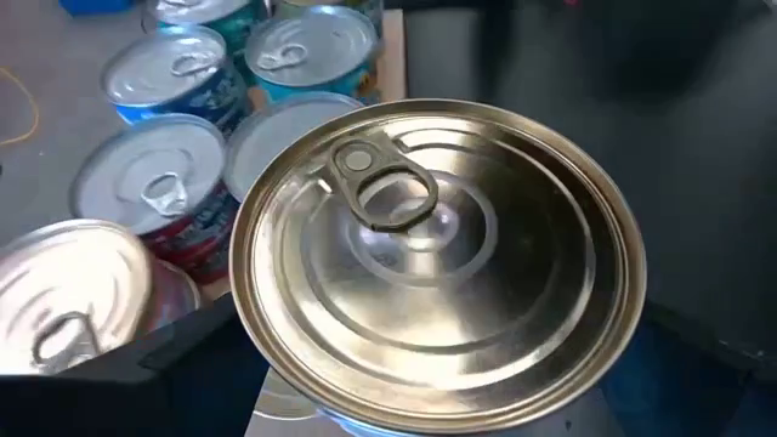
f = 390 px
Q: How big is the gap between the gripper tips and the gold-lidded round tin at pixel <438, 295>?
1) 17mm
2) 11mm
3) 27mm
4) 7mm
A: 3
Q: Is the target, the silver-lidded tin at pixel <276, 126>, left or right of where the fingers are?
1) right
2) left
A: 2
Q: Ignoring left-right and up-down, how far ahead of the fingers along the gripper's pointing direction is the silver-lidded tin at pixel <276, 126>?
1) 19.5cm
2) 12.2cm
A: 2
